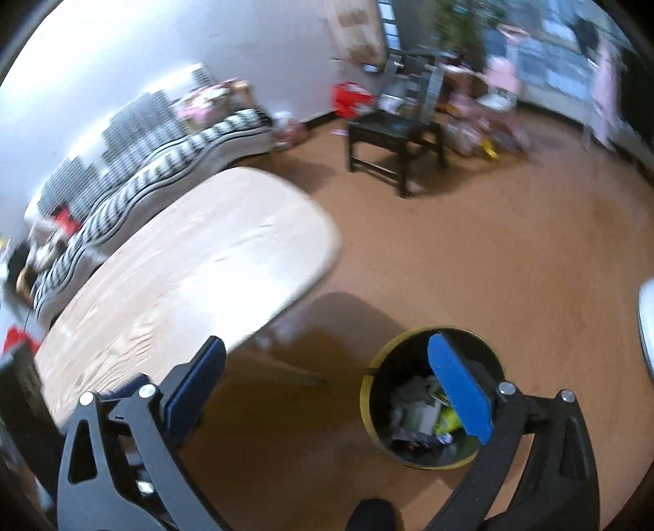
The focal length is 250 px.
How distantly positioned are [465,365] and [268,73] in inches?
82.18

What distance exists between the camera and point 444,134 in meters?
1.144

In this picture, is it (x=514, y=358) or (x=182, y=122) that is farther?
(x=182, y=122)

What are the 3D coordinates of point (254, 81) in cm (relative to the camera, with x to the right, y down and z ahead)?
(-54.8, -137.3, 141.1)

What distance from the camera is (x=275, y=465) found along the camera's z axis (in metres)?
0.494

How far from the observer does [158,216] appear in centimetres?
55.0

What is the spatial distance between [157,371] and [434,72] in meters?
1.338

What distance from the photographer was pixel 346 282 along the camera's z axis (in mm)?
827

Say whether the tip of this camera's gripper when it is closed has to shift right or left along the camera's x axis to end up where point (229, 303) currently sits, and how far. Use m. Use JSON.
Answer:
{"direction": "left", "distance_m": 0.122}

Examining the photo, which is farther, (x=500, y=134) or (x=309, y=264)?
(x=500, y=134)

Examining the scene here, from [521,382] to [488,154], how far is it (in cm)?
123.2

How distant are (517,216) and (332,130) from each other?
60.96 inches

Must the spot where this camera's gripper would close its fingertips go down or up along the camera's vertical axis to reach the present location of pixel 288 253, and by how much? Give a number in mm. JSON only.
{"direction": "up", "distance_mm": 55}

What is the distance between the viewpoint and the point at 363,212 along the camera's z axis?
103.6 centimetres

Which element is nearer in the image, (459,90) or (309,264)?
(309,264)

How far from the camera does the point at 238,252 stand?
0.348 m

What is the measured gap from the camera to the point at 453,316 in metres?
0.652

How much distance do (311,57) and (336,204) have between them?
4.974 ft

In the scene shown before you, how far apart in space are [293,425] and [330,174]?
1.206 metres

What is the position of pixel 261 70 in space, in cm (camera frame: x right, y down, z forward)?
(-49.6, -147.3, 138.7)

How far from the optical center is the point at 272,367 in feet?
1.474

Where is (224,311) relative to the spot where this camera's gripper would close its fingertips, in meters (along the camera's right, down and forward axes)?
(-0.127, 0.016, 0.153)

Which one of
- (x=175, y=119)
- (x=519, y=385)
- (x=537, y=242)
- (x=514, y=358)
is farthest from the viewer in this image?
(x=175, y=119)

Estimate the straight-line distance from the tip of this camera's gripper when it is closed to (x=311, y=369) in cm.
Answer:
58.7

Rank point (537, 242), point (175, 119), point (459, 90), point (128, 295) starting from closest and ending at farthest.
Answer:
point (128, 295)
point (537, 242)
point (459, 90)
point (175, 119)

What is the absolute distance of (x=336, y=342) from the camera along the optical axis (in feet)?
2.284

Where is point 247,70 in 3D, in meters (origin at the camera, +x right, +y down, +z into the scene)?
(-0.590, -1.429, 1.329)
